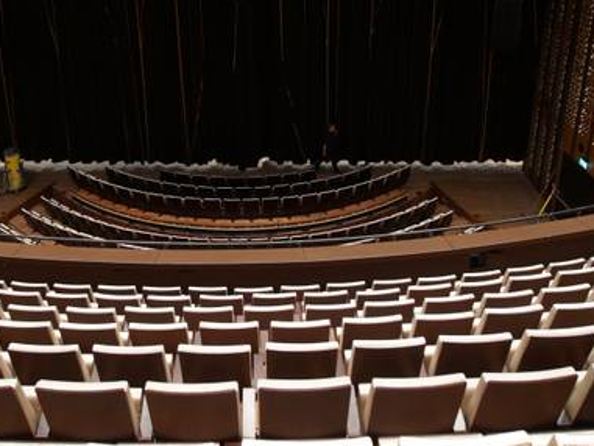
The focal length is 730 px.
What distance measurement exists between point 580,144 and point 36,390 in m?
10.1

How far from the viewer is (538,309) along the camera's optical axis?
420 centimetres

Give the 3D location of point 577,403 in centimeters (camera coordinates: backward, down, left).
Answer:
(-304, 70, -109)

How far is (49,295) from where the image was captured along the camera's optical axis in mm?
5248

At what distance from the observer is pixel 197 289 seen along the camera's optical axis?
5.88 m

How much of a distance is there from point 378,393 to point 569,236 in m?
3.70

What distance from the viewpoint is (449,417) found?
2.96 metres

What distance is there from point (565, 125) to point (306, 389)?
1013cm

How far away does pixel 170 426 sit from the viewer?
291cm

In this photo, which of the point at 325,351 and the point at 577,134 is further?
the point at 577,134

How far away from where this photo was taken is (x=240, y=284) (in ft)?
19.3

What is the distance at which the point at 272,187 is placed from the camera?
1178cm

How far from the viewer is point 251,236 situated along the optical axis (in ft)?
34.1

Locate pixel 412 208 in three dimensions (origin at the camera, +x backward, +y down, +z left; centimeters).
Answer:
(-1140, -23, -173)

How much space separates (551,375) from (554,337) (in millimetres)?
732

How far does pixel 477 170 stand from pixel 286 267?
8.87 m

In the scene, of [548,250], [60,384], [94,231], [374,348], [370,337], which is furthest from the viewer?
[94,231]

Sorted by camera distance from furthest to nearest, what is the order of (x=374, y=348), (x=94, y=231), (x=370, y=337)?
(x=94, y=231) → (x=370, y=337) → (x=374, y=348)

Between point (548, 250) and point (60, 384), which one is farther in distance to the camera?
point (548, 250)

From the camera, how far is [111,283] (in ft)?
19.2

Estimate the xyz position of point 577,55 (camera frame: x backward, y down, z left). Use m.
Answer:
(-11.38, -2.53, -4.19)

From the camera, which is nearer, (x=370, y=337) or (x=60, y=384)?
(x=60, y=384)

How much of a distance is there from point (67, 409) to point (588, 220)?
4685 millimetres
